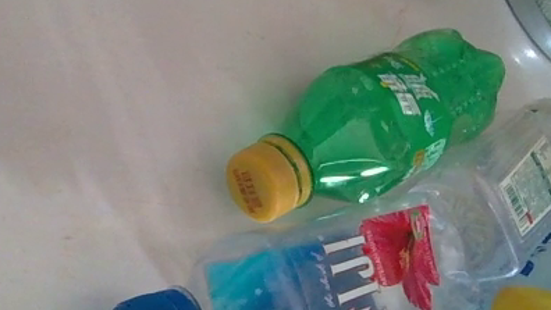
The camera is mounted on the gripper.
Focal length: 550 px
To get the green bottle seen at x=373, y=123 out of the picture by the longest sideways route, do I slide it right or left? left
Of left or right, which half of the picture lacks the green bottle seen at x=373, y=123? left
